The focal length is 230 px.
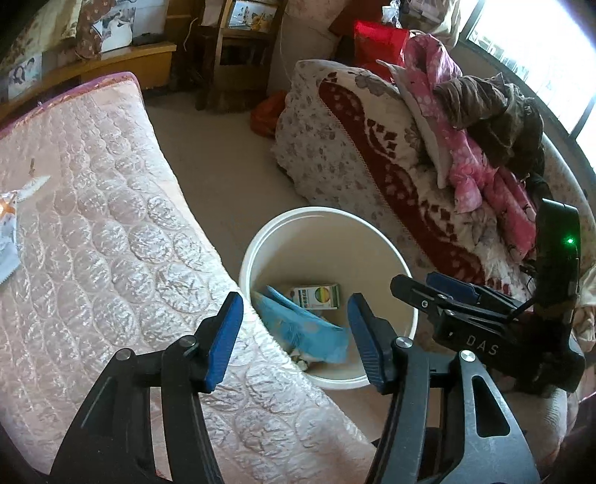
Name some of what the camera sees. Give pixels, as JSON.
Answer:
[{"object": "blue packet", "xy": [301, 327]}]

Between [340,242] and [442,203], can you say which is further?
[442,203]

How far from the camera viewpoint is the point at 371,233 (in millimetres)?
367

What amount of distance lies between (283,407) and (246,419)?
2.6 cm

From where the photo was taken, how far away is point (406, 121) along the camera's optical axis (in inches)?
19.22

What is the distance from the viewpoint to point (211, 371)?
0.07m

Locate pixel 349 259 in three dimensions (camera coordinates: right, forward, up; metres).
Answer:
(0.104, 0.423, -0.029)

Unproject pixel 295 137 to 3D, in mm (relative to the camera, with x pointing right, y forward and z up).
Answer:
(7, 765, 383)

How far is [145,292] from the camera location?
134 mm

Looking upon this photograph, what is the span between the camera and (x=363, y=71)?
20.36 inches

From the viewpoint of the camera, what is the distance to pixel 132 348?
0.363ft

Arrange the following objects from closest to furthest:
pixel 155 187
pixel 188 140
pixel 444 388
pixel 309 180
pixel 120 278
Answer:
pixel 444 388 < pixel 120 278 < pixel 155 187 < pixel 309 180 < pixel 188 140

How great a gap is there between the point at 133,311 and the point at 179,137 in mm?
1057

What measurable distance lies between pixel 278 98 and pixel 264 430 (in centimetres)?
125.8

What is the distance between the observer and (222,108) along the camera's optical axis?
1084mm

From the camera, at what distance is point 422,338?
2.071 ft

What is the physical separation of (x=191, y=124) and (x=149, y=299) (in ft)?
3.79

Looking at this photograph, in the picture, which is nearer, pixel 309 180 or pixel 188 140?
pixel 309 180
